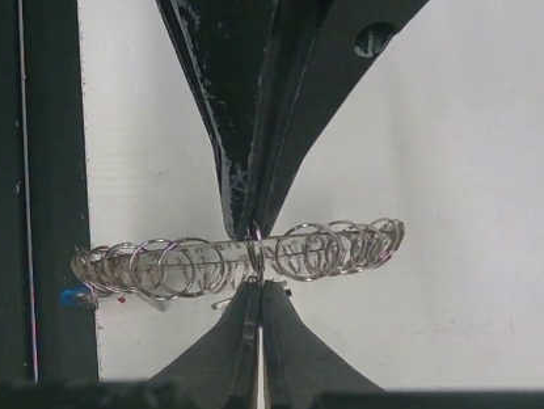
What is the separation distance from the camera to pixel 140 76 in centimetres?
33.1

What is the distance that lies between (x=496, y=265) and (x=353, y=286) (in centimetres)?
10.4

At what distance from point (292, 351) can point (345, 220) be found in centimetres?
24.5

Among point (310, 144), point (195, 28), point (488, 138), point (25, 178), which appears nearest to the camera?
point (195, 28)

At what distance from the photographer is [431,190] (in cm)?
35.1

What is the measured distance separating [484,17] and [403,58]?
0.259ft

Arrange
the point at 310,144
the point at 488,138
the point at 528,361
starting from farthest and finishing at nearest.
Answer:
the point at 488,138, the point at 528,361, the point at 310,144

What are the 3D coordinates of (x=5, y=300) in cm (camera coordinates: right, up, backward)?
(-15.0, -5.4, -28.2)

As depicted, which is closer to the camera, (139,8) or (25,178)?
(25,178)

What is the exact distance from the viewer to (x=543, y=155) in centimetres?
37.5

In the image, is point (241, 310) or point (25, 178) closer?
point (241, 310)

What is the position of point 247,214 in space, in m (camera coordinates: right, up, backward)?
(-0.007, -0.003, -0.152)

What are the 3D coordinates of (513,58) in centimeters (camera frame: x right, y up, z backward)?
(18.0, 10.9, -38.9)

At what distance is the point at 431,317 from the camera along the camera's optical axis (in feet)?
1.08

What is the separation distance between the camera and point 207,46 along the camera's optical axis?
0.337 feet

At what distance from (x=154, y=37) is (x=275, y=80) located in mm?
248

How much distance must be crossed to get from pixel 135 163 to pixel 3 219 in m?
0.08

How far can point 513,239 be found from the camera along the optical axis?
355mm

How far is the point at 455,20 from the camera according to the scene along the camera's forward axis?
1.271 ft

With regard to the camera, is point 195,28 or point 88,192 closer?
point 195,28

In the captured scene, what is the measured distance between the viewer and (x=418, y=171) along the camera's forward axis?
352 mm

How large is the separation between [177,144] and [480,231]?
8.32 inches

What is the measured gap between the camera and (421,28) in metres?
0.38
